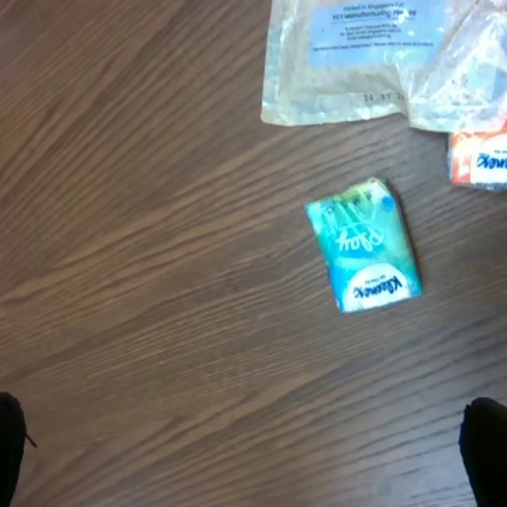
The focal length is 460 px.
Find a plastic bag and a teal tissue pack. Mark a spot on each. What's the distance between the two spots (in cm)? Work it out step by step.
Plastic bag: pixel (390, 57), depth ≈ 25.1 cm
Teal tissue pack: pixel (365, 247), depth ≈ 26.8 cm
Difference in the image plane ≈ 10.5 cm
Depth difference = 26.8 − 25.1 = 1.7 cm
Distance = √(difference in the image plane² + depth difference²) = √(10.5² + 1.7²) = 10.6 cm
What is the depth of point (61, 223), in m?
0.40
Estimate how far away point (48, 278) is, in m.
0.42
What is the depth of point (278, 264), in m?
0.33
